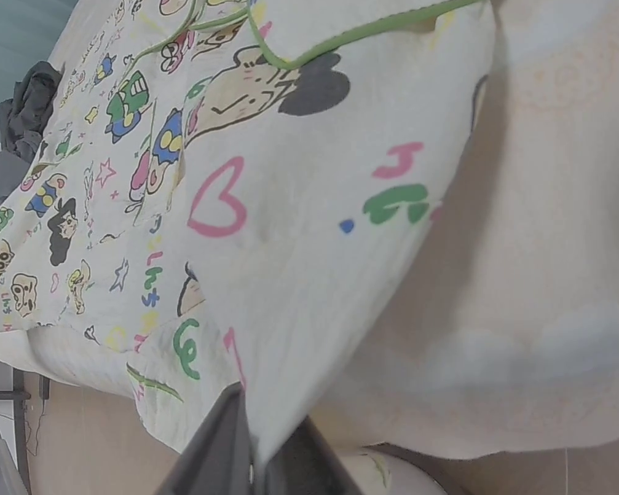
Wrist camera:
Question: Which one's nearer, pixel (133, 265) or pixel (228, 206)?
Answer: Pixel (228, 206)

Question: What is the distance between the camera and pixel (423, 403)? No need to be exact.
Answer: 9 cm

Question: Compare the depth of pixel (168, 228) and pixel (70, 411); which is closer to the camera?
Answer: Pixel (168, 228)

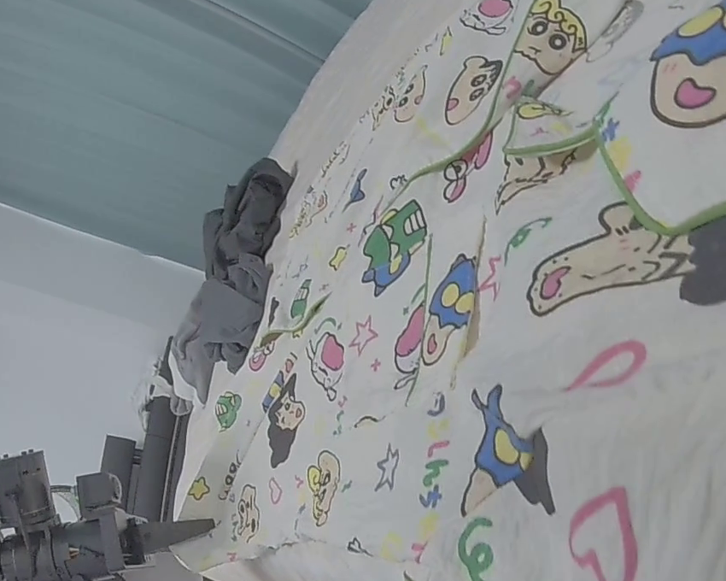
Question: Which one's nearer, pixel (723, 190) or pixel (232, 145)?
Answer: Pixel (723, 190)

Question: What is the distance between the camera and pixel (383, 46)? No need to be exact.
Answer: 67 cm

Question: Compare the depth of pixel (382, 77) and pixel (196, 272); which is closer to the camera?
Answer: Pixel (382, 77)

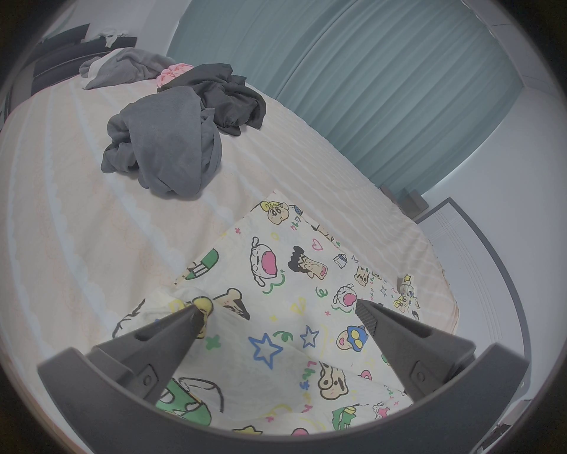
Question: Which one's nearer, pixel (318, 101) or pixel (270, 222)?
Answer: Pixel (270, 222)

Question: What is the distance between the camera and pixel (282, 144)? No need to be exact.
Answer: 43 cm

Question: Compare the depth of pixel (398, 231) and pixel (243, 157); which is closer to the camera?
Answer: Pixel (243, 157)

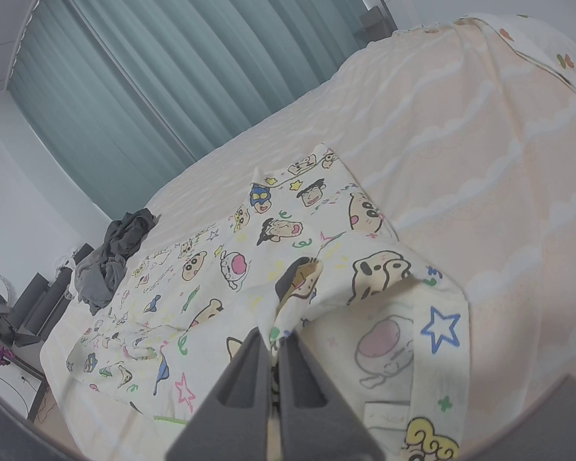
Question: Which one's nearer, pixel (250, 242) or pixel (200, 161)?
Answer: Pixel (250, 242)

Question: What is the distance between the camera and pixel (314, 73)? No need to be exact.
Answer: 122 cm

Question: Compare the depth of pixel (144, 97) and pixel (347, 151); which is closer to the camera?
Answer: Pixel (347, 151)

